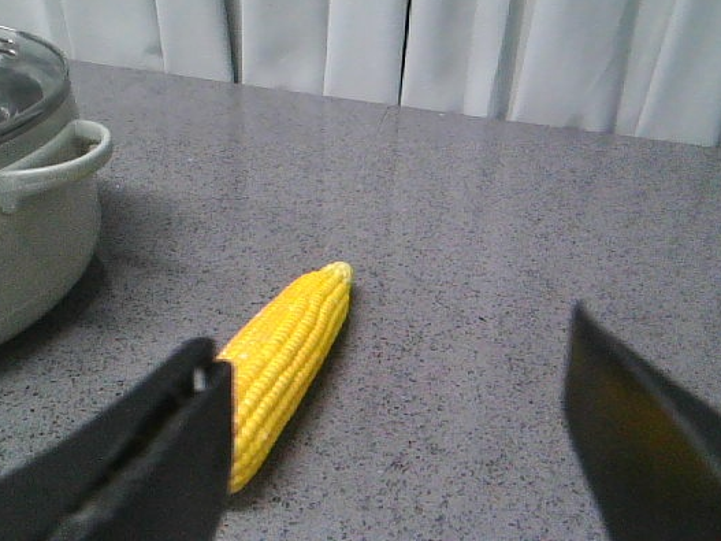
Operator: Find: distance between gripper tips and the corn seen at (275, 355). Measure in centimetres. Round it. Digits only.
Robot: 25
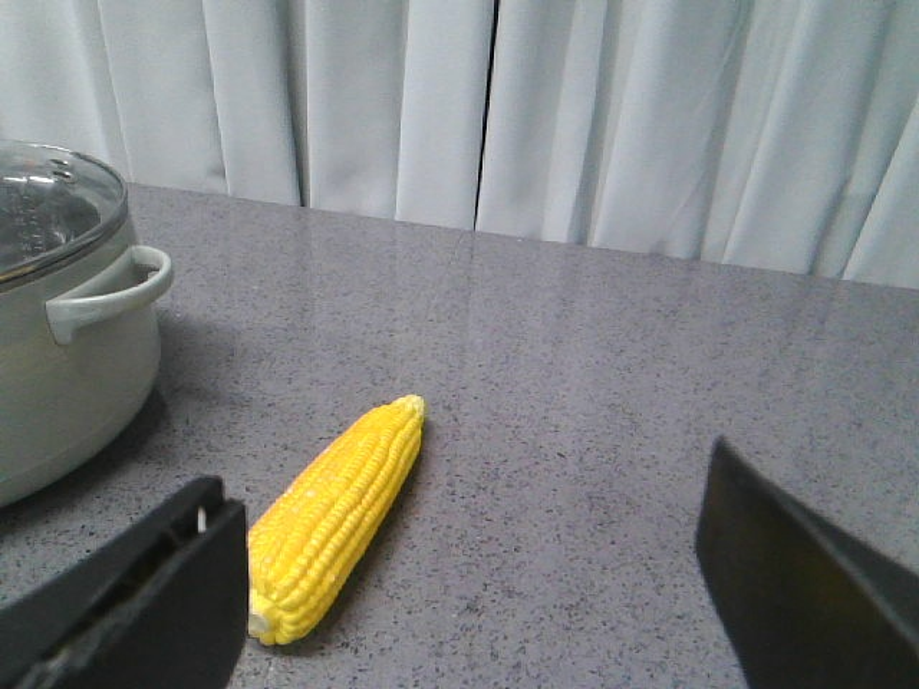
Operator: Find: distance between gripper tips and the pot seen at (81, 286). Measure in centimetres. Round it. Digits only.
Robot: 31
